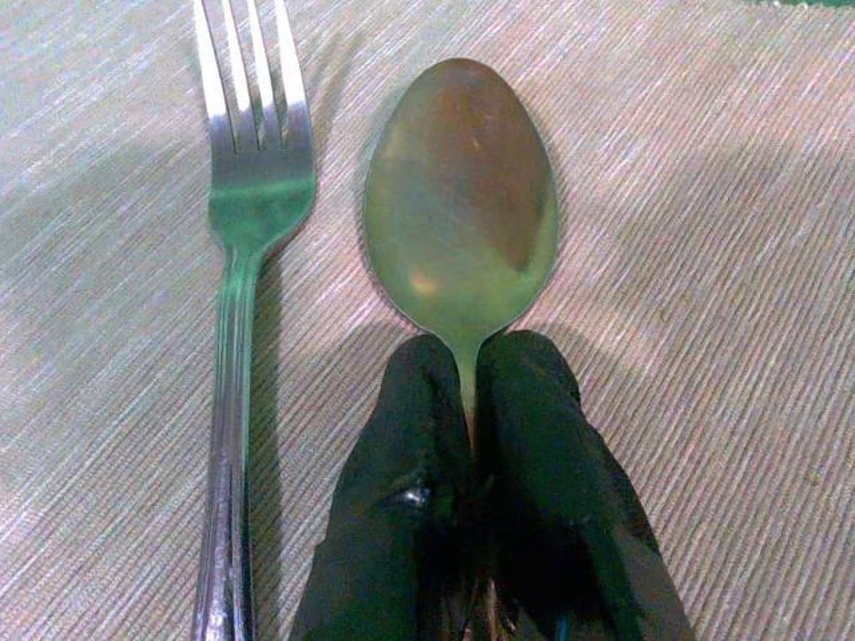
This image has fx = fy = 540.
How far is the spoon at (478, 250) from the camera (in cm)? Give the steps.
Real span ≈ 4.1 cm
Opposite edges: (365, 195), (544, 282)
Span in pixels = sqrt((544 - 365)^2 + (282 - 195)^2) = 199 px
Distance from the camera = focal length * real span / span in pixels = 540 * 4.1 / 199 = 11.1 cm
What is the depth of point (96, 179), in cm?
13.2
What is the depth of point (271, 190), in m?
0.120
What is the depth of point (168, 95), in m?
0.143
